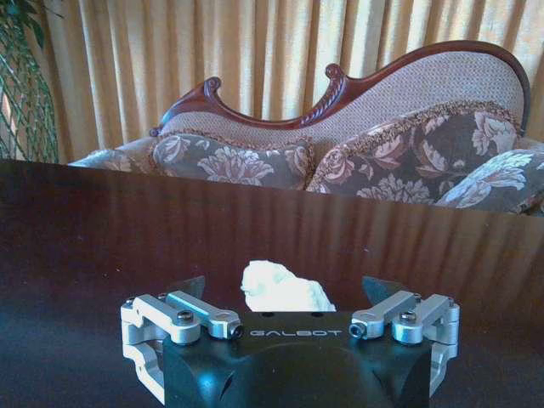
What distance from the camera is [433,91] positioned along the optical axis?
4.381 ft

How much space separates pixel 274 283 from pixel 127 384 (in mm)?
96

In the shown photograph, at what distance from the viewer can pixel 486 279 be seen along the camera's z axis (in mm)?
268

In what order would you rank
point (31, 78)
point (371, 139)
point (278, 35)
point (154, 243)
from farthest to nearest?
point (278, 35) → point (31, 78) → point (371, 139) → point (154, 243)

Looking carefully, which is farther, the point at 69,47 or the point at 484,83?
the point at 69,47

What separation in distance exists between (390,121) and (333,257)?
113.2 centimetres

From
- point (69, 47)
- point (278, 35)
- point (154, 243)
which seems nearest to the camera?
point (154, 243)

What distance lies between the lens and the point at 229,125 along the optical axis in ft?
5.239

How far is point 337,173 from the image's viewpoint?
4.261 feet

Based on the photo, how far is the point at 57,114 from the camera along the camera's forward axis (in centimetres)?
236.2

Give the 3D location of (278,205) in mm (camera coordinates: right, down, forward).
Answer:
(11, -1, 390)

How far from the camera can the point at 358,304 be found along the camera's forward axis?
9.37 inches

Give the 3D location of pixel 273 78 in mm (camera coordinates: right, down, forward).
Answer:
(28, -777, 2023)

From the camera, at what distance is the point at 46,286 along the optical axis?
24.4 centimetres

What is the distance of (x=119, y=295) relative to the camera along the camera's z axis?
0.239 metres

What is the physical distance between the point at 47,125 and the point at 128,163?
31.17 inches

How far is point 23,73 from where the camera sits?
1.622 metres

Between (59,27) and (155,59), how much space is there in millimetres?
669

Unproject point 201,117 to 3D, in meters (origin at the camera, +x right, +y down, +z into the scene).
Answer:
(-0.320, -0.424, 1.593)

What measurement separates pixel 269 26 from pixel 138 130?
112.5cm

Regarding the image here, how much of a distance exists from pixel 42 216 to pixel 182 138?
1145 mm

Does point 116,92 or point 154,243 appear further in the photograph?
point 116,92

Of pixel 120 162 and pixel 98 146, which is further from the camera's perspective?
pixel 98 146
